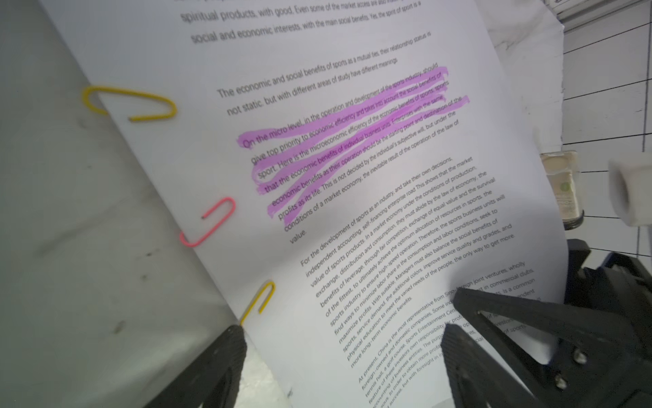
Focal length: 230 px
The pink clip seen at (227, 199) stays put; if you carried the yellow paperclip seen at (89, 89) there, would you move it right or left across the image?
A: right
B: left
A: right
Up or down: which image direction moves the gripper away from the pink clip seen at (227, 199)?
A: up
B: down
B: down
